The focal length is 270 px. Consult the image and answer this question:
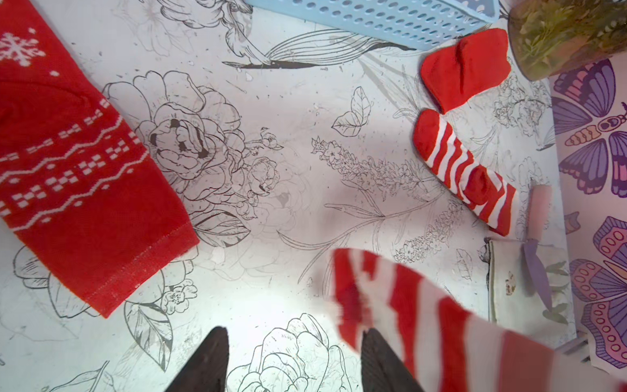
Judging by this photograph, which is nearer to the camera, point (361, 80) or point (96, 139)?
point (96, 139)

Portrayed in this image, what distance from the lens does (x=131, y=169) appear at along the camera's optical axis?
0.17m

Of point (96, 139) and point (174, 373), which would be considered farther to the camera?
point (174, 373)

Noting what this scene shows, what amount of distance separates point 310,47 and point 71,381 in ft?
1.00

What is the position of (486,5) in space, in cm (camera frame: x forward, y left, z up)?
(32.2, -19.9, 20.7)

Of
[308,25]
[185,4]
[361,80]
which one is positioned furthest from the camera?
[361,80]

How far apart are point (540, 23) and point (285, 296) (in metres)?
0.62

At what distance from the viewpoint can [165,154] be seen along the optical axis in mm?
192

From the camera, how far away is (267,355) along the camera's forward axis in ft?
0.73

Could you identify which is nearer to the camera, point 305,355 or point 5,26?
point 5,26

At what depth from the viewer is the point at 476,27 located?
31.6cm

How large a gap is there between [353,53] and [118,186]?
0.852ft

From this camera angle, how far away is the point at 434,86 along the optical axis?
36.5 cm

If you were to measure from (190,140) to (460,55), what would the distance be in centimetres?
40.5

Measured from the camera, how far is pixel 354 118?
0.30 m

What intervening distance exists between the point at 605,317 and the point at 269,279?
71.7 cm

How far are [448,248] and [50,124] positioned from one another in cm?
41.4

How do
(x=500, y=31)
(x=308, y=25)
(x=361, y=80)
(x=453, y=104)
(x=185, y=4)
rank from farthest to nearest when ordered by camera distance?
(x=500, y=31) → (x=453, y=104) → (x=361, y=80) → (x=308, y=25) → (x=185, y=4)

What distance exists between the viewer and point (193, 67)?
208mm

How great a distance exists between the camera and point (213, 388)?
7.9 centimetres

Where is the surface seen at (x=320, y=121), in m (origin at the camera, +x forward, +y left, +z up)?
(0.271, -0.006, 0.071)

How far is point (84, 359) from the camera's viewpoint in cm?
15.9

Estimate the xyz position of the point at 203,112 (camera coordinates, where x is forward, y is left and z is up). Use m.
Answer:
(0.209, 0.088, 0.062)
